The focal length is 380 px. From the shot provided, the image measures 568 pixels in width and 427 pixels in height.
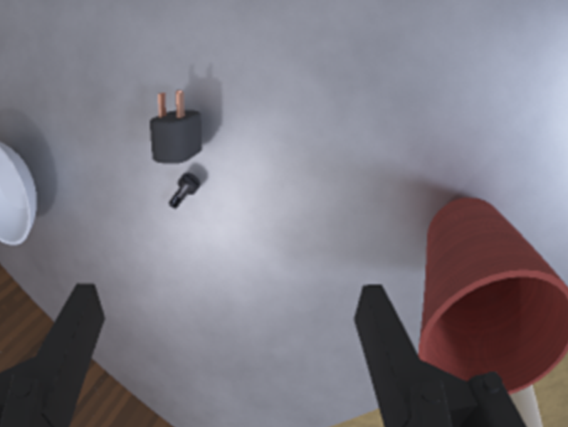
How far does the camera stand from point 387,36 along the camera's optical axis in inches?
7.69

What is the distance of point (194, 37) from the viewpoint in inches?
8.61

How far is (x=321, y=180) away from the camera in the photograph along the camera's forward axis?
242 millimetres

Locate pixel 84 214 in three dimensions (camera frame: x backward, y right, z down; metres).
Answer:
(-0.302, -0.172, 0.001)

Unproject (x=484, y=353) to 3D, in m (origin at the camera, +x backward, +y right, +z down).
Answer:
(-0.181, 0.111, 0.075)

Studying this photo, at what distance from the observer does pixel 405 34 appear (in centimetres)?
19.2

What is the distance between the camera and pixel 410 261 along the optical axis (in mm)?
251

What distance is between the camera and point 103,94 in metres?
0.25

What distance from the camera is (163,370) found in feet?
1.21

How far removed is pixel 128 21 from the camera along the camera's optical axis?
221 mm
